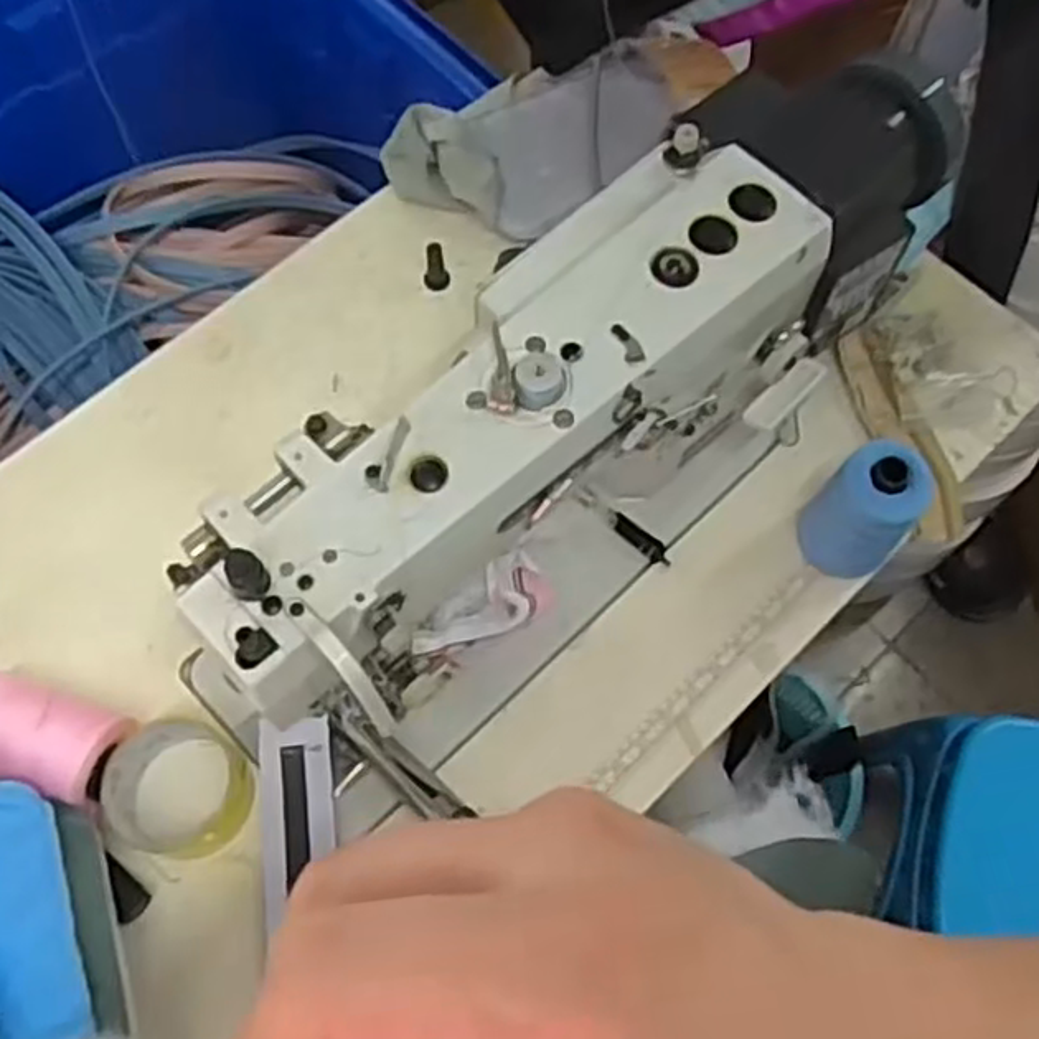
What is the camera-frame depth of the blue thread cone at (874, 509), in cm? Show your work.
Opposite edges: (915, 450), (812, 567)
Real size across the line of sight ≈ 11.1 cm
Apparent size = √((915 - 812)² + (567 - 450)²) = 156 px
Focal length ≈ 1040 px
Depth = focal length · real size / apparent size = 1040 · 11.1 / 156 = 74.0 cm
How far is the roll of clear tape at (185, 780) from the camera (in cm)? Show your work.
Opposite edges: (99, 788), (254, 788)
Real size across the line of sight ≈ 10.4 cm
Apparent size = 254 - 99 = 155 px
Depth = focal length · real size / apparent size = 1040 · 10.4 / 155 = 69.8 cm
